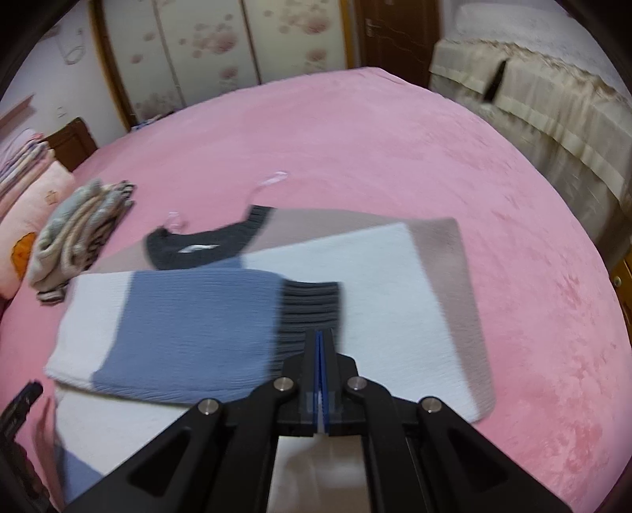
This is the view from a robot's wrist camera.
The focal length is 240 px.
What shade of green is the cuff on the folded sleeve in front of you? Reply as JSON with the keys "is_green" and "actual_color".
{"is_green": false, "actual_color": "dark gray"}
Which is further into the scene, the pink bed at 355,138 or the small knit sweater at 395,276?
pink bed
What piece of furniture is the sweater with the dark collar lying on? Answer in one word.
Bed
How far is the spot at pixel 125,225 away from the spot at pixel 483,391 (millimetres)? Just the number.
528
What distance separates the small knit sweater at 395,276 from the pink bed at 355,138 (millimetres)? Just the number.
278
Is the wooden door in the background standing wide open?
No, the wooden door appears to be closed.
